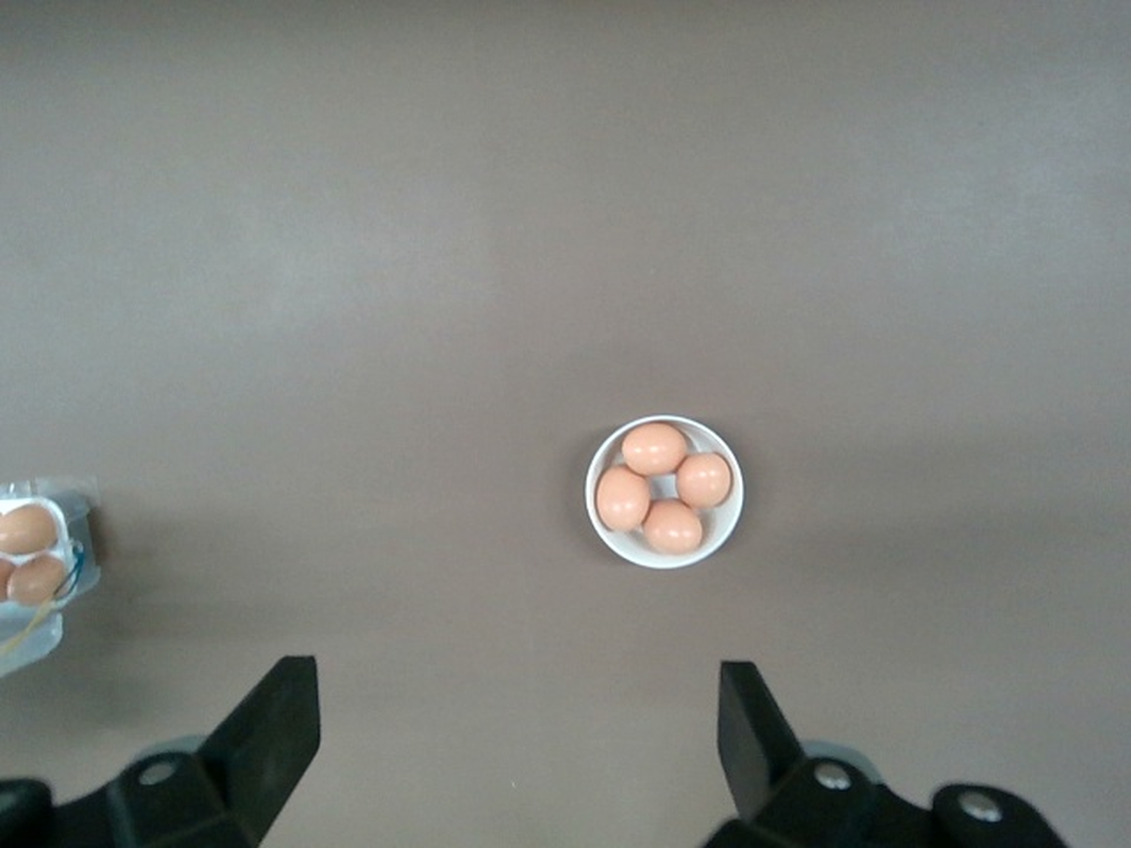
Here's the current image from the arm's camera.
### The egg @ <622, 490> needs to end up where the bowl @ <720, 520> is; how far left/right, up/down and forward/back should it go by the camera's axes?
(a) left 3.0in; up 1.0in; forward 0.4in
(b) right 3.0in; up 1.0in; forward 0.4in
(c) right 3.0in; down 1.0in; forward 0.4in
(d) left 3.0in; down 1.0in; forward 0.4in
(c)

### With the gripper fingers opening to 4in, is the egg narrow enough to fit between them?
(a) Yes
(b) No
(a)

